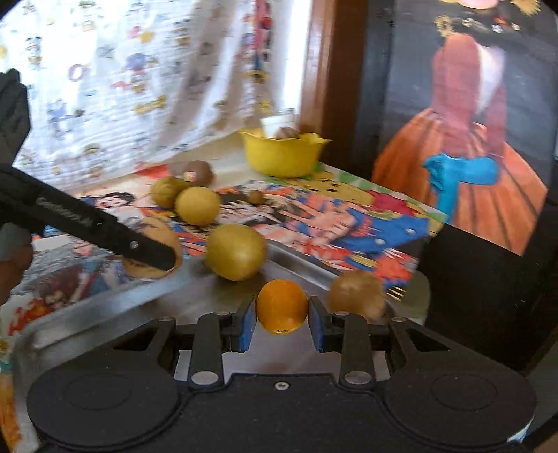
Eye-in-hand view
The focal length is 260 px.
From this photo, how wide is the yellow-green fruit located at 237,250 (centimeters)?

I'd say 5.7 cm.

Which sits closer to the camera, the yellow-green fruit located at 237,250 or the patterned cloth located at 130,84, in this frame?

The nearer one is the yellow-green fruit.

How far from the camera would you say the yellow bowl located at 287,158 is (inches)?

I'd say 21.3 in.

